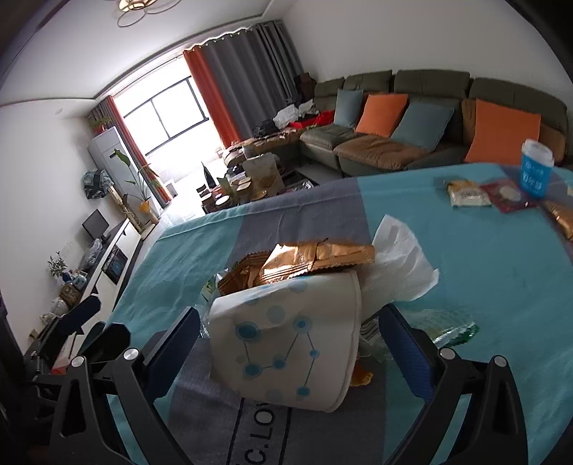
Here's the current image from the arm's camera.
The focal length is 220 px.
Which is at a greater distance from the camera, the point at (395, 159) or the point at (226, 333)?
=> Probably the point at (395, 159).
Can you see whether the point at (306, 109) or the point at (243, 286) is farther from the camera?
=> The point at (306, 109) lies farther out.
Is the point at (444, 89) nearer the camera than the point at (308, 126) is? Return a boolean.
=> true
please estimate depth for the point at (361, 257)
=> Looks like 117 mm.
